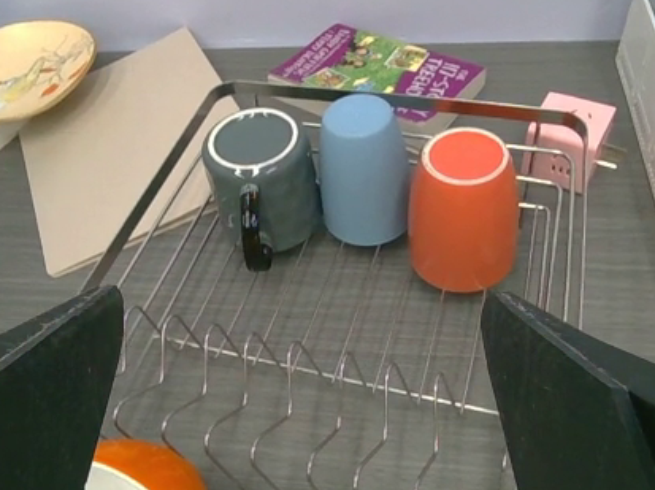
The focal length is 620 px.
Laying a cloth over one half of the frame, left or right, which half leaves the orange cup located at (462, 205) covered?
Right.
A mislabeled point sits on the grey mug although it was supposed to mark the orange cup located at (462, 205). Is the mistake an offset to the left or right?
Left.
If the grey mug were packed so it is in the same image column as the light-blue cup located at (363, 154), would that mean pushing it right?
Yes.
